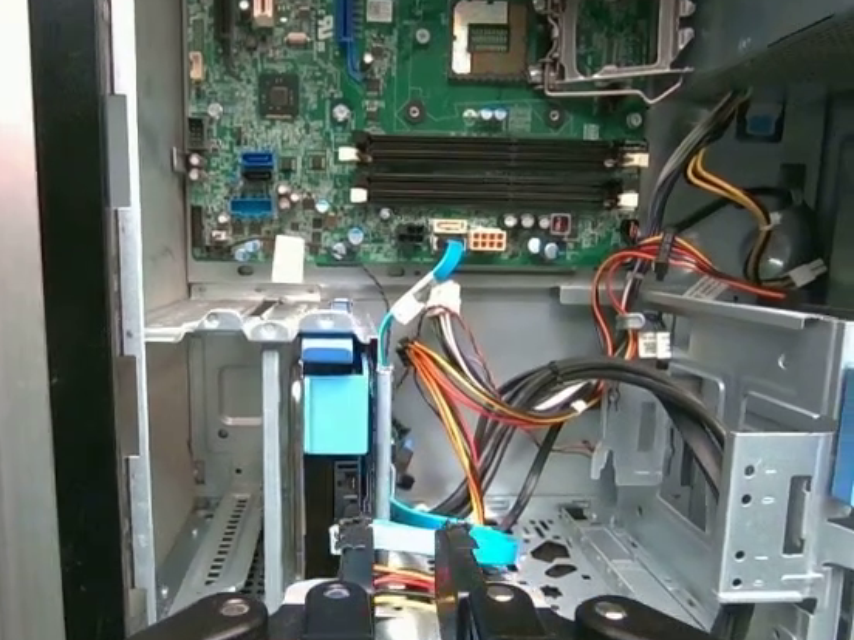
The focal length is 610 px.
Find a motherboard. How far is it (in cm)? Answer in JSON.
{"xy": [378, 118], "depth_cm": 32.4}
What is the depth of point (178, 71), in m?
0.315
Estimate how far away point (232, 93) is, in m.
0.322
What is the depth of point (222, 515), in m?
0.326
